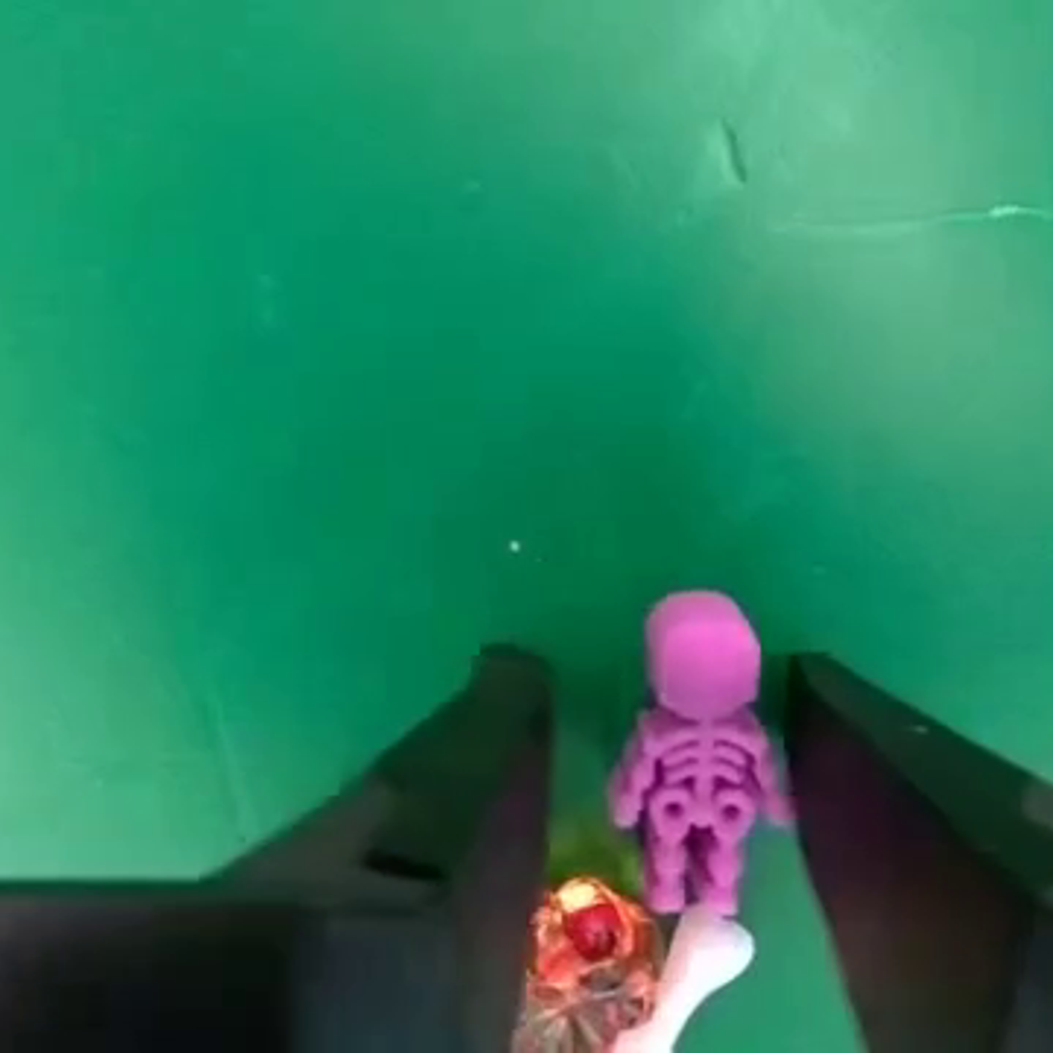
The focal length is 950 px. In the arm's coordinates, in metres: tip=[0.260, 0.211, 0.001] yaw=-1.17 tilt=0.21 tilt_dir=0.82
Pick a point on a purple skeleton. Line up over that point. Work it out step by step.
Purple skeleton: pixel (694, 756)
Spot straight below the gripper: (678, 687)
Gap right in the picture ~ 0.001 m
Gap up in the picture ~ -0.002 m
Picture right, in the arm's axes = (cos(yaw), sin(yaw)) = (cos(-1.17), sin(-1.17)) = (0.390, -0.921)
Picture up, in the arm's axes = (-sin(yaw), cos(yaw)) = (0.921, 0.390)
Move = gap right * picture right + gap up * picture up = 0.001 * (0.390, -0.921) + (-0.002) * (0.921, 0.390) = (-0.001, -0.002) m
Goal = tip + move = (0.260, 0.211) + (-0.001, -0.002) = (0.259, 0.209) m
Distance to move = sqrt((-0.001)**2 + (-0.002)**2) = 0.002 m
Already lined up (within 0.02 m)? 0.002 < 0.02, so yes
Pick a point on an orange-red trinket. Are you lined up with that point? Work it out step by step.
Orange-red trinket: pixel (589, 943)
Spot straight below the gripper: (678, 687)
Gap right in the picture ~ -0.010 m
Gap up in the picture ~ -0.026 m
Picture right, in the arm's axes = (cos(yaw), sin(yaw)) = (cos(-1.17), sin(-1.17)) = (0.390, -0.921)
Picture up, in the arm's axes = (-sin(yaw), cos(yaw)) = (0.921, 0.390)
Move = gap right * picture right + gap up * picture up = -0.010 * (0.390, -0.921) + (-0.026) * (0.921, 0.390) = (-0.028, -0.001) m
Goal = tip + move = (0.260, 0.211) + (-0.028, -0.001) = (0.232, 0.210) m
Distance to move = sqrt((-0.028)**2 + (-0.001)**2) = 0.028 m
Lined up (within 0.02 m)? 0.028 >= 0.02, so no
